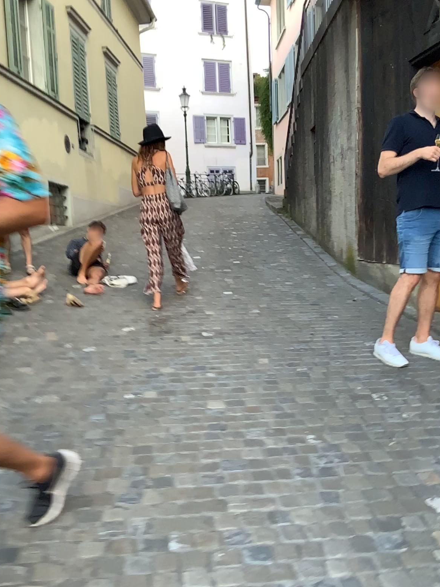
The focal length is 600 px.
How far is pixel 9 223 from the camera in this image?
1.74 m

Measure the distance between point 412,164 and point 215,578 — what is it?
9.38 ft

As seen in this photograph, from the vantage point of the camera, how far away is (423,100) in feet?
12.8

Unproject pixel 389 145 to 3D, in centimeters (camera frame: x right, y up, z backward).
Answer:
(111, 97, -392)

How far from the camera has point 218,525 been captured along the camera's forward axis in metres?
2.17

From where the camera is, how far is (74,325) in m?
4.58

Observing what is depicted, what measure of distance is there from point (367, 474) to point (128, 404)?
1.40 meters

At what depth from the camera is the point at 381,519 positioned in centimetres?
218

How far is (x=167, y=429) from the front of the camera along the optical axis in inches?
117

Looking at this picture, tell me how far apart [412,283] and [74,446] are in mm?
2397

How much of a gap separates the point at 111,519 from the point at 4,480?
461 millimetres

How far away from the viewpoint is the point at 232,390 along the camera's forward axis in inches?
137

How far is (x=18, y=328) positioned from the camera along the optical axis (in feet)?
14.5

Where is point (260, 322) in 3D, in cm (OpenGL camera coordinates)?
(32, -23, -479)

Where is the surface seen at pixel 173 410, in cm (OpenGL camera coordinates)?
(-25, -63, -323)

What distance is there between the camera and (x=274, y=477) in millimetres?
2500

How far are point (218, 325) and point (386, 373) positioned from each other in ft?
4.82

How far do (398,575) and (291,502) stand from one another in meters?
0.51
